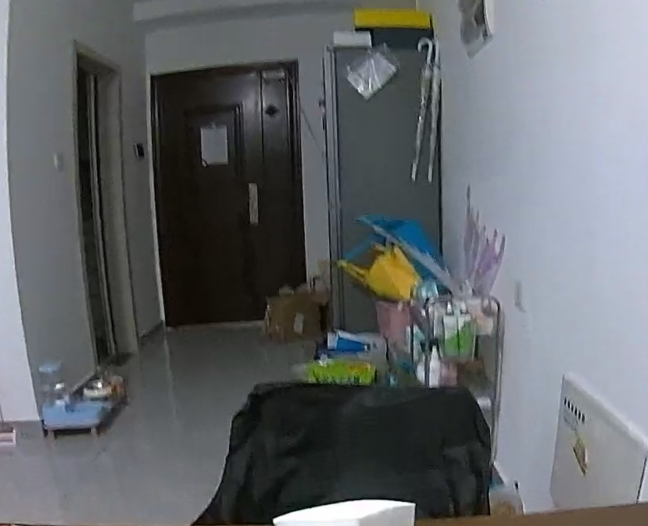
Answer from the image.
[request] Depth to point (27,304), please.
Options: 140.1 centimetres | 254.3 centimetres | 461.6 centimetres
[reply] 254.3 centimetres
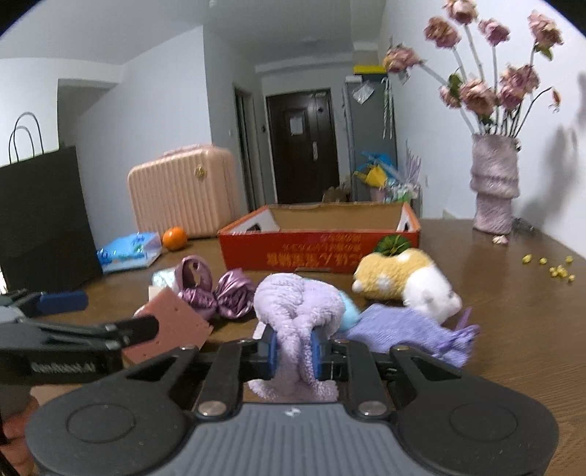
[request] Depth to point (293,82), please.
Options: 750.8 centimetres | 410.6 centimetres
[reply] 410.6 centimetres
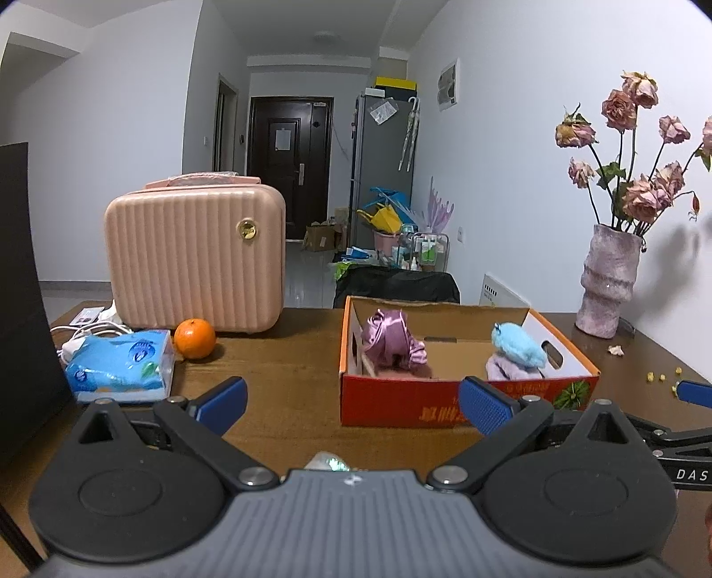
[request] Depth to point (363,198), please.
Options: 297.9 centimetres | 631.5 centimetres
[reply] 297.9 centimetres
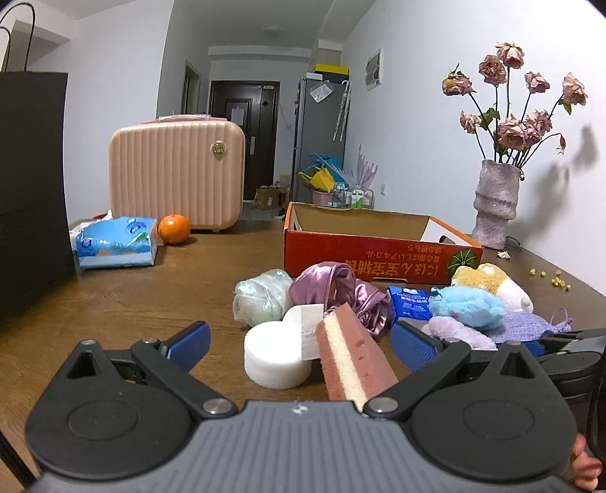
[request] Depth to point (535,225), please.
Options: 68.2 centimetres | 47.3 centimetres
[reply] 68.2 centimetres
